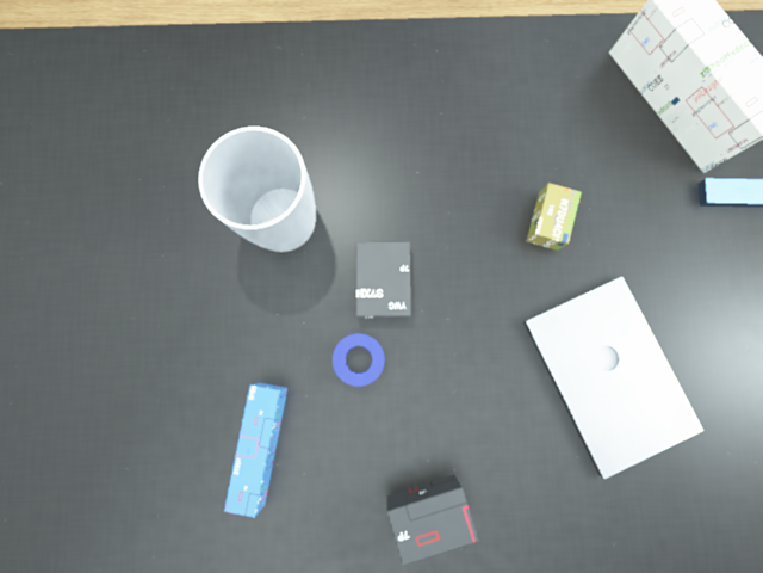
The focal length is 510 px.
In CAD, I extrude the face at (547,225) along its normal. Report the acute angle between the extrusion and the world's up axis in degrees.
0°.
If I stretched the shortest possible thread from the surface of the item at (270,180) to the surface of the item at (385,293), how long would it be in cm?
5.4 centimetres.
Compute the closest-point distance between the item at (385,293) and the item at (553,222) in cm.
14.4 centimetres.
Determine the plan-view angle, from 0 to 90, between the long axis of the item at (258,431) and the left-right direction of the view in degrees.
80°.
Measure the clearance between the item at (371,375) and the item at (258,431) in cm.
6.0 centimetres.
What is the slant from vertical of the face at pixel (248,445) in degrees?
90°.
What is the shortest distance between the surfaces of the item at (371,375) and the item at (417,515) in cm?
12.7 centimetres.
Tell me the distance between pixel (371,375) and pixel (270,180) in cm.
25.9 centimetres.
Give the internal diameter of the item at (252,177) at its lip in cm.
9.5 centimetres.
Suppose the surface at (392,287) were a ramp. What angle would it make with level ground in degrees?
0°.
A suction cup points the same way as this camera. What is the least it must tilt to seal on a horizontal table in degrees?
8°.
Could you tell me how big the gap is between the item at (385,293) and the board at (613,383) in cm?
13.5 centimetres.
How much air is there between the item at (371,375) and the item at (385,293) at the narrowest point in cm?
1.9 centimetres.
